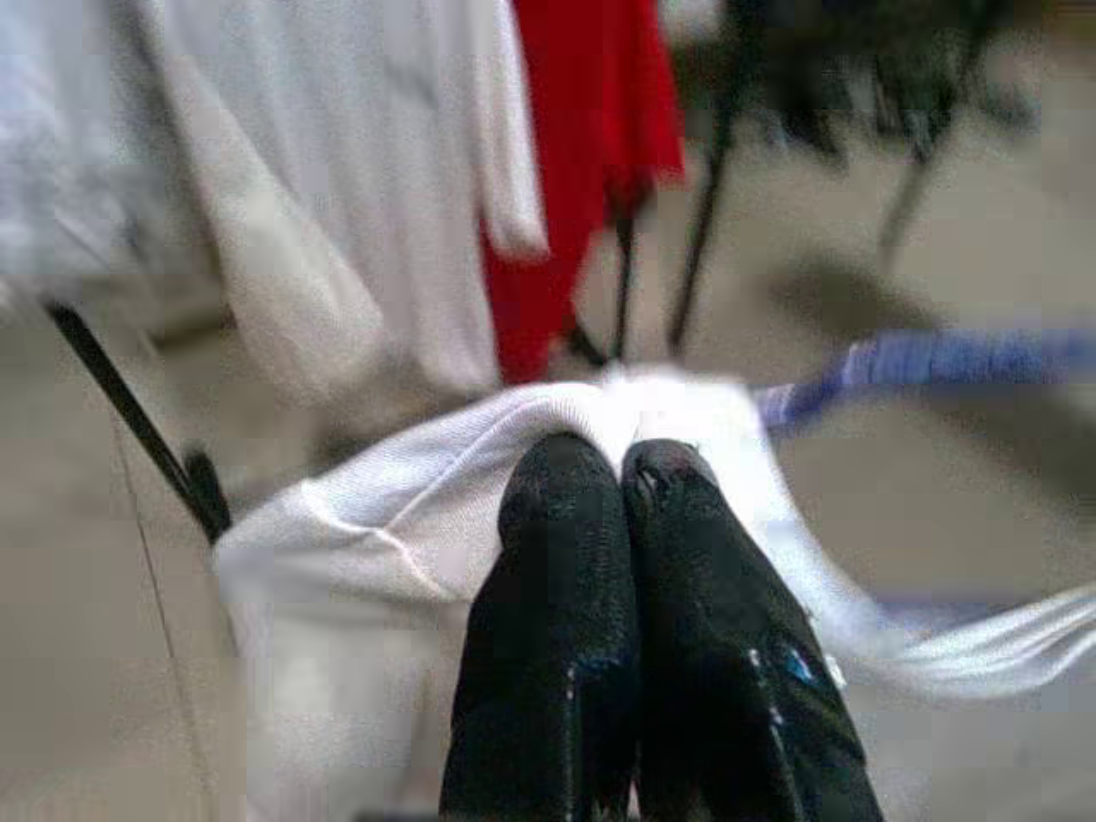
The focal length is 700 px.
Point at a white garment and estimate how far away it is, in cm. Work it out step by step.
Position in the image: (355, 129)
Endpoints: (207, 201), (538, 186)
Size in the image = √((538 - 207)² + (201 - 186)²) = 331 px
Real size ≈ 26.6 cm
Distance = focal length · real size / size in the image = 700 · 26.6 / 331 = 56.3 cm
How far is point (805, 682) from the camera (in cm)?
5.8
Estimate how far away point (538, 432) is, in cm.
9.8
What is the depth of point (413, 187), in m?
0.64
